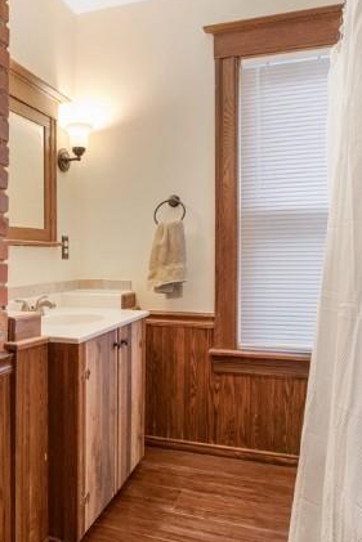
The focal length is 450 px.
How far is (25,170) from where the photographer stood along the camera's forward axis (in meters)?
2.25

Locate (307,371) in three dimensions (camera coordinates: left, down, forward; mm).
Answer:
(-667, 538, 2525)

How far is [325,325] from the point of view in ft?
4.37

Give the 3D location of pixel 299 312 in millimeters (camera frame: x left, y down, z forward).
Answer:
(-635, 222, 2548)

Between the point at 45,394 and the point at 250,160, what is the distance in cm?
169

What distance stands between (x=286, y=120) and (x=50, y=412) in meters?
1.93

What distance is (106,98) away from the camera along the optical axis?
9.13 feet

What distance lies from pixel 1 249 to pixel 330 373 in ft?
3.52

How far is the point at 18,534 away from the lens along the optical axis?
59.2 inches

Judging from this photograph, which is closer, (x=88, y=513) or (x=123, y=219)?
(x=88, y=513)

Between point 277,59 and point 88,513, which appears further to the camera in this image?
point 277,59

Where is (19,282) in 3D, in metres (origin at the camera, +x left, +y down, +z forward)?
(0.83, 0.06, 2.22)

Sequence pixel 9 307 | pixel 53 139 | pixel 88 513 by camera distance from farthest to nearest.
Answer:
pixel 53 139 > pixel 9 307 > pixel 88 513

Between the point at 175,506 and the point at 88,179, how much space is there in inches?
75.2

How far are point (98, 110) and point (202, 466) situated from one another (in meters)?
2.21

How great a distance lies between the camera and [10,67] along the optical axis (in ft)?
6.68

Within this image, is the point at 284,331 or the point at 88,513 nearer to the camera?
the point at 88,513

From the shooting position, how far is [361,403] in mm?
1037

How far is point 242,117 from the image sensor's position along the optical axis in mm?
2583

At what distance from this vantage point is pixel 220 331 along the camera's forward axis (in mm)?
2616

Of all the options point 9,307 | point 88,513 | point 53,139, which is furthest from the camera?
point 53,139

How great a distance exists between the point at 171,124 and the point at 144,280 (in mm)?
963

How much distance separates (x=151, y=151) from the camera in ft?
8.96
